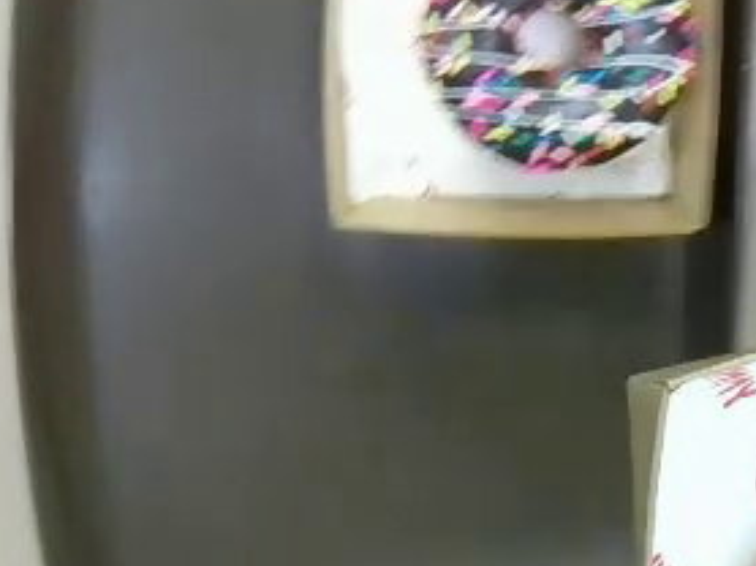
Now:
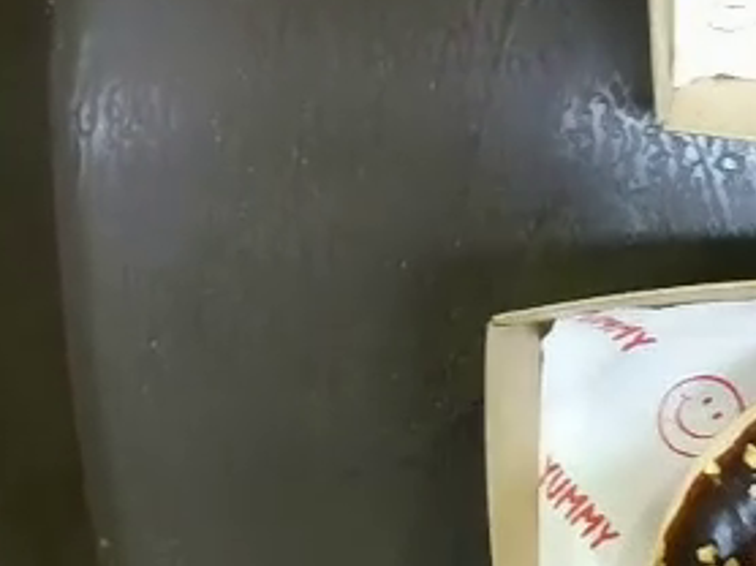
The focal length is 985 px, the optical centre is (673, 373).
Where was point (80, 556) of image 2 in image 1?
[75, 449]
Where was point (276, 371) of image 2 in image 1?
[182, 348]
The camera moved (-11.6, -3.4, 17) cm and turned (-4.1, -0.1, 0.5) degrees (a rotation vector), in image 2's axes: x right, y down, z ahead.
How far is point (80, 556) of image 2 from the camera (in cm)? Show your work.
Same point in image 1: (75, 449)
Lens distortion: too large to triangulate
Depth by eye ≈ 19.8 cm
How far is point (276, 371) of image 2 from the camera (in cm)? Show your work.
Same point in image 1: (182, 348)
Lens distortion: too large to triangulate
Depth by eye ≈ 19.6 cm
